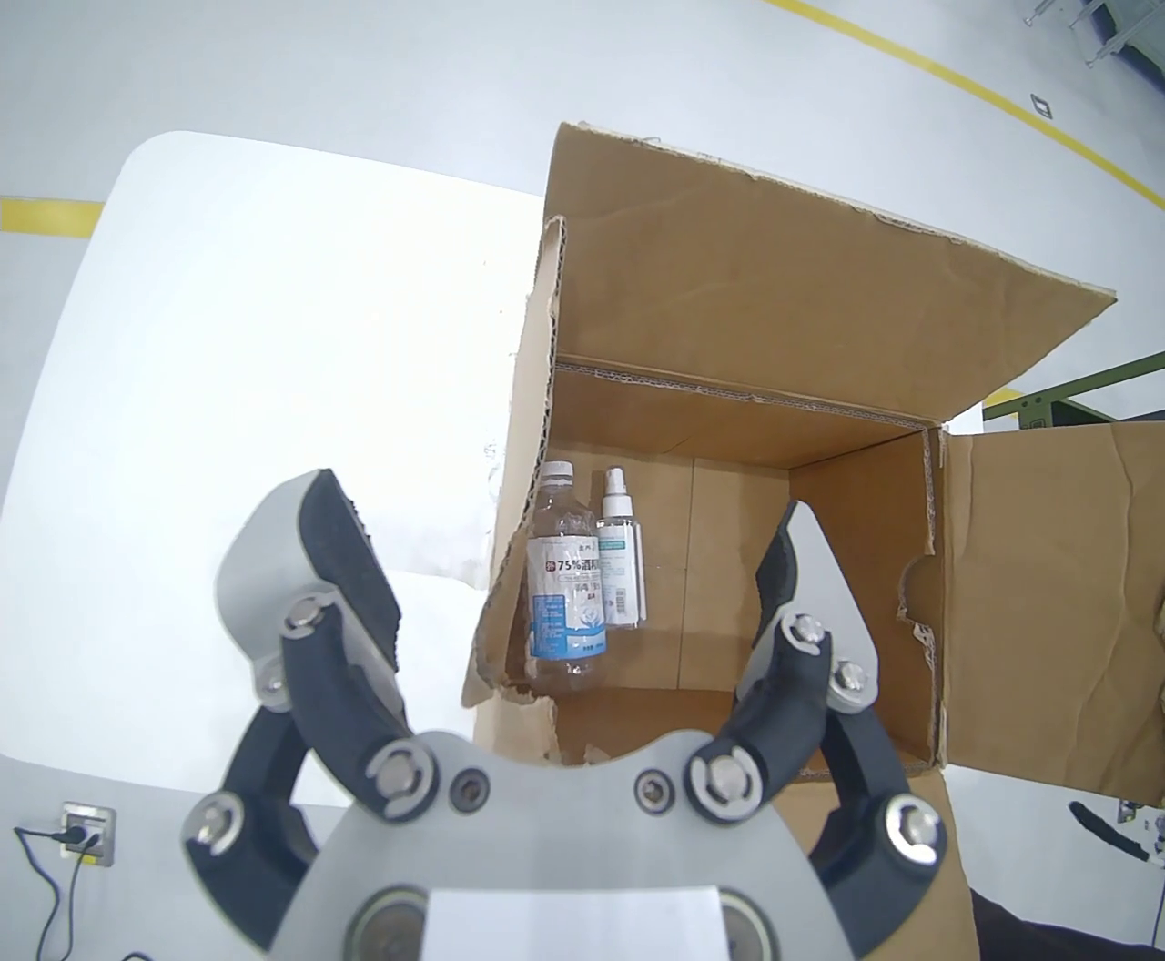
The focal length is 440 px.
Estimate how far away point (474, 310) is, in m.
0.423
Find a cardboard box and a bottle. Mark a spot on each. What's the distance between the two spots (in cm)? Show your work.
Cardboard box: at (742, 338), depth ≈ 23.9 cm
Bottle: at (564, 585), depth ≈ 33.5 cm
Difference in the image plane ≈ 18.7 cm
Depth difference = 33.5 − 23.9 = 9.6 cm
Straight-line distance = √(difference in the image plane² + depth difference²) = √(18.7² + 9.6²) = 21.0 cm
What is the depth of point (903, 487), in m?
0.320
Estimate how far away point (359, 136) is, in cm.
108.3
